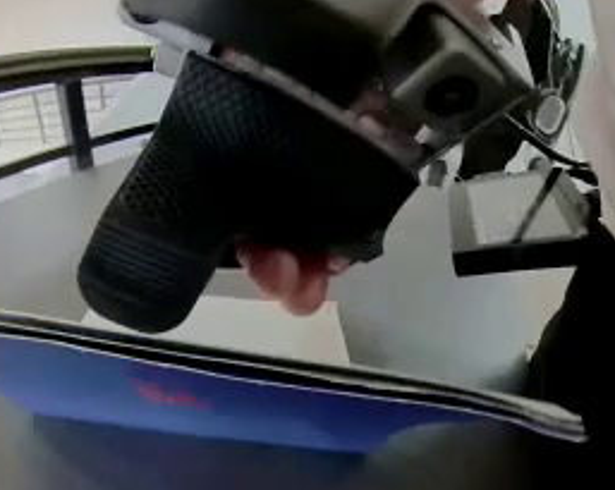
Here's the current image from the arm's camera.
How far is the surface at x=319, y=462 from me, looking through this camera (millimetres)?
About 181 mm from the camera.

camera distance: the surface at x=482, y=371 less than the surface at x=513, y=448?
nope

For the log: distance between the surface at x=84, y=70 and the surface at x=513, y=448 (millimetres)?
Around 981 mm.

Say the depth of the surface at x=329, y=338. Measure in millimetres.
The depth is 276 mm.

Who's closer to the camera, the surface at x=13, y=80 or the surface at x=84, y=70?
That would be the surface at x=13, y=80.

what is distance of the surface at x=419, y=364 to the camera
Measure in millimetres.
Its depth is about 271 mm.

